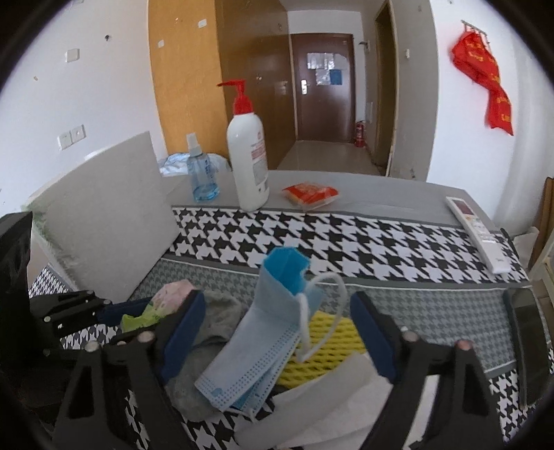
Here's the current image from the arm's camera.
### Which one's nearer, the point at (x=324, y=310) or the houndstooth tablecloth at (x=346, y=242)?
The point at (x=324, y=310).

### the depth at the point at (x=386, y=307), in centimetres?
17.5 centimetres.

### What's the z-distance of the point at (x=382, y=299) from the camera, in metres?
0.184 metres.

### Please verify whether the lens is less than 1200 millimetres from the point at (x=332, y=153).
No.

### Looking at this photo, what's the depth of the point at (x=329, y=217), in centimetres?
29.9 centimetres.

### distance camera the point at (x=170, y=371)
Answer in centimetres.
6.4 centimetres.

